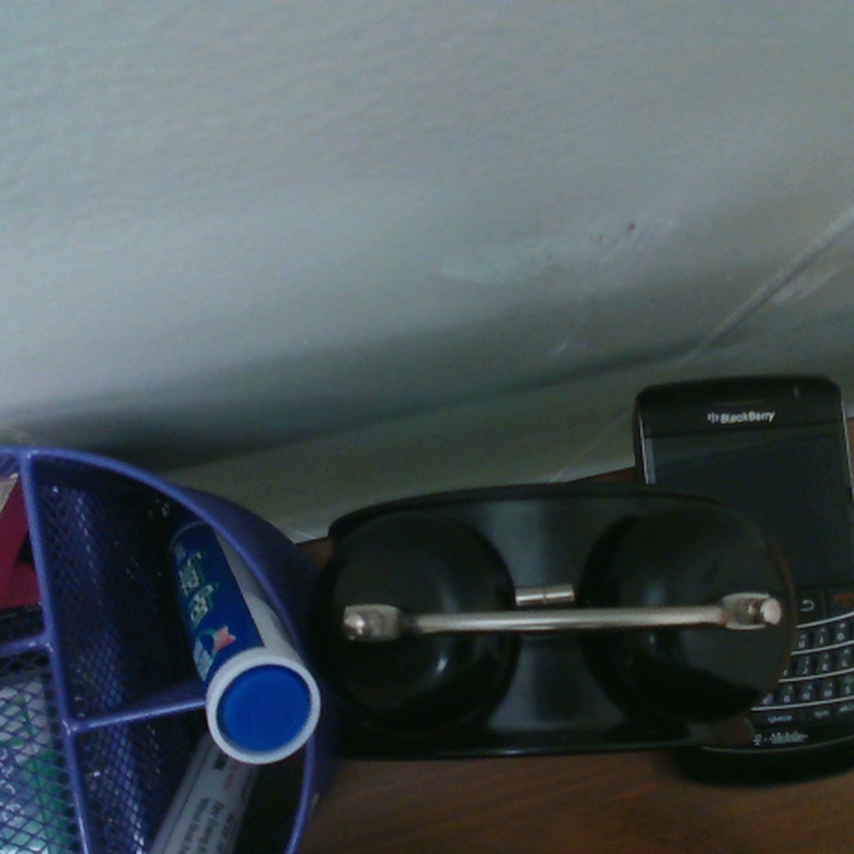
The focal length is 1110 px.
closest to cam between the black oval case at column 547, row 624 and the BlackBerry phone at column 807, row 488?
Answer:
The black oval case.
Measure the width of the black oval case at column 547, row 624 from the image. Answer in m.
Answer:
0.051 metres.
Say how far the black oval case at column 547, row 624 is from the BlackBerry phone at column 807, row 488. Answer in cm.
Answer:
13.8 centimetres.
